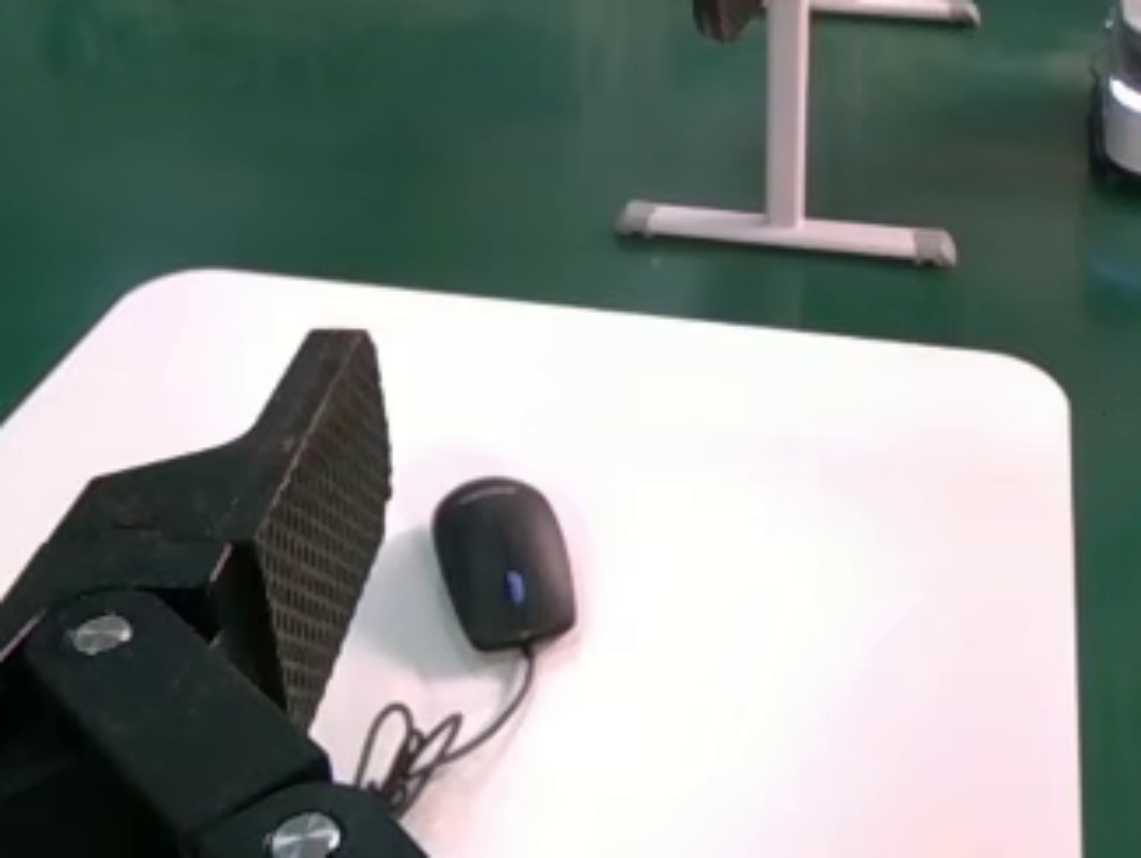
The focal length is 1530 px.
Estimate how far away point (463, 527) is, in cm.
71.4
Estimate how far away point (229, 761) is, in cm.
9.3
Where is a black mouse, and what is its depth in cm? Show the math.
Position in the image: (502, 558)
Edges: (484, 482), (524, 645)
Apparent size = sqrt((524 - 484)^2 + (645 - 482)^2) = 168 px
Real size ≈ 8.0 cm
Depth = focal length * real size / apparent size = 1530 * 8.0 / 168 = 72.9 cm
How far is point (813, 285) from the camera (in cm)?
235.1
